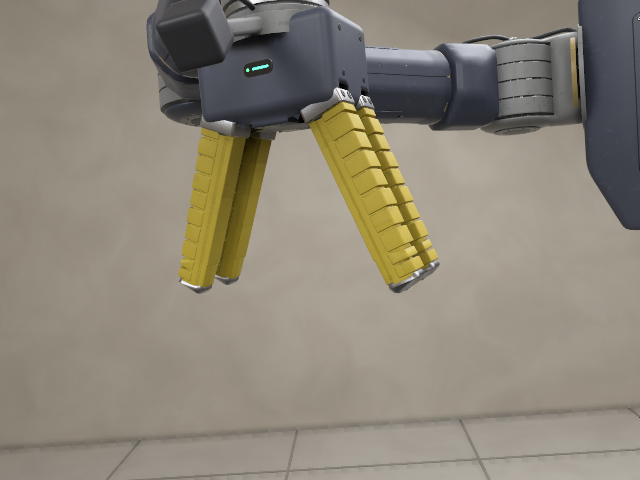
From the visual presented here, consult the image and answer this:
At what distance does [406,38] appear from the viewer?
252.3 cm

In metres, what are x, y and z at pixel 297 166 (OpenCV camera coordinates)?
(-0.107, -0.350, 2.601)

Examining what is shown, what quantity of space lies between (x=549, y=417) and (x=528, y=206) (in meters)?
1.007

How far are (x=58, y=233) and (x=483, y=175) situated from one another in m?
2.076

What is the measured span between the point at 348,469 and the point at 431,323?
77.7cm

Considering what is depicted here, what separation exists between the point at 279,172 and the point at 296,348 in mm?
860

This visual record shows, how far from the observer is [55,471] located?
251.3cm

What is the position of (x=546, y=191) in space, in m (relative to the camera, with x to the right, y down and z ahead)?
(1.055, -0.226, 2.546)

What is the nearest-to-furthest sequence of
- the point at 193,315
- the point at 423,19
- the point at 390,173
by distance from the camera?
1. the point at 390,173
2. the point at 423,19
3. the point at 193,315

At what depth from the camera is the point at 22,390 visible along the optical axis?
2.776m

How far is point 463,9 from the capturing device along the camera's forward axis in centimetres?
249.8

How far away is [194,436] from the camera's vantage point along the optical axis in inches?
108.08

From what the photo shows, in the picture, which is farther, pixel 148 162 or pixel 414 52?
pixel 148 162

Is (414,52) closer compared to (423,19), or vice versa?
(414,52)

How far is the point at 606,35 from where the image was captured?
68.9 cm

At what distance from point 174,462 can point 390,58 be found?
2317 mm

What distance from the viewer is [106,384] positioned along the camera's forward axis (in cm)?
274.8

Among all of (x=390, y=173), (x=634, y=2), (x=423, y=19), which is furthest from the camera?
(x=423, y=19)

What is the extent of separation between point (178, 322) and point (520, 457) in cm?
166.2

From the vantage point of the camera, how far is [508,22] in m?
2.492

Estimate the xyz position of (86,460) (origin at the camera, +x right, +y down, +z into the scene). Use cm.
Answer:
(-111.0, 104.8, 259.7)

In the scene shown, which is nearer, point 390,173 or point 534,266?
point 390,173

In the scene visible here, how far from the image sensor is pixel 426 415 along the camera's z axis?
266.9 centimetres
